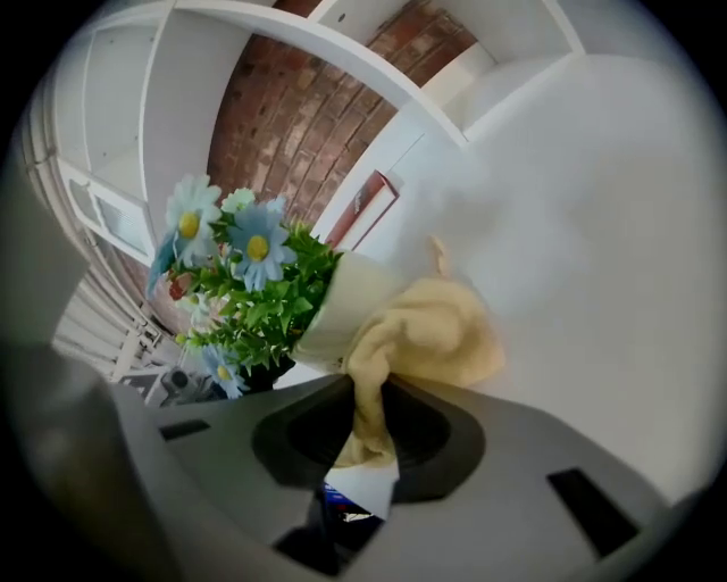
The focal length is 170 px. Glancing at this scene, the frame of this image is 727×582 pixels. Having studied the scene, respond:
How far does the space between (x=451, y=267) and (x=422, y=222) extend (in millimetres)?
88

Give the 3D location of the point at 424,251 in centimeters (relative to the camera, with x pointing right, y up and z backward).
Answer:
(5.9, 4.1, -17.5)

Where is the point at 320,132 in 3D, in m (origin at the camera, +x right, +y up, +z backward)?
(-0.137, 0.449, -0.379)

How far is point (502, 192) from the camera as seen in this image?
11.4 cm

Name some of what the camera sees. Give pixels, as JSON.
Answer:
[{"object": "yellow cloth", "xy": [439, 330]}]

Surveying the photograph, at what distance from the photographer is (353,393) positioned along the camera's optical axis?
0.313 feet

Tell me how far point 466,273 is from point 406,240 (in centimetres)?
10.5

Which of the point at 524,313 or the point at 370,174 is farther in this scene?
the point at 370,174

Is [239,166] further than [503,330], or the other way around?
[239,166]

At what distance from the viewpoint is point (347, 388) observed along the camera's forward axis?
0.089 m

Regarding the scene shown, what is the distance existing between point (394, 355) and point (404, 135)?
48.0cm

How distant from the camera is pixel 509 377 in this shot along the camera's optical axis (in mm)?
74

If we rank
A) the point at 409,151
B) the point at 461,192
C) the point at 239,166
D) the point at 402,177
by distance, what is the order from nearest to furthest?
1. the point at 461,192
2. the point at 402,177
3. the point at 409,151
4. the point at 239,166

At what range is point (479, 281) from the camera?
0.370ft

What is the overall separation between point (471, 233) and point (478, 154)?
121 millimetres

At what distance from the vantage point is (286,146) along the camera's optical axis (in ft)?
1.314

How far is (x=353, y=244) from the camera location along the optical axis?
349 millimetres

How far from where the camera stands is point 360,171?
408mm
